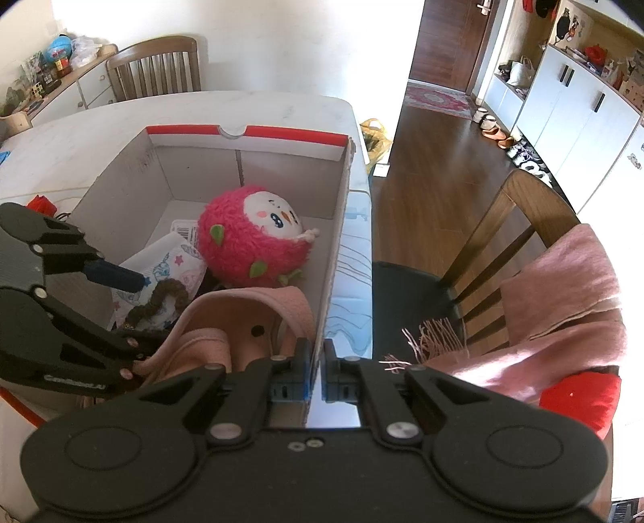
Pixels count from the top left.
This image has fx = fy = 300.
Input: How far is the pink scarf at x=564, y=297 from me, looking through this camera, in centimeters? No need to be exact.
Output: The pink scarf at x=564, y=297 sits 31 cm from the camera.
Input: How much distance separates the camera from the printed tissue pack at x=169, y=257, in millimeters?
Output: Seen from the camera, the printed tissue pack at x=169, y=257 lies at a depth of 233 mm.
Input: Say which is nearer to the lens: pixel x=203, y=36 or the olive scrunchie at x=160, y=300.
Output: Pixel x=203, y=36 and the olive scrunchie at x=160, y=300 differ in depth, and the closer of them is the olive scrunchie at x=160, y=300.
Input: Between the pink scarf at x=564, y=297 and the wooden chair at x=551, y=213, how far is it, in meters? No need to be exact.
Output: From the wooden chair at x=551, y=213 to the pink scarf at x=564, y=297 it is 0.14 m.
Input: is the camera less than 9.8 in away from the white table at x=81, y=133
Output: No
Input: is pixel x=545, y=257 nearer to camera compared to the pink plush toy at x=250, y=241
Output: No
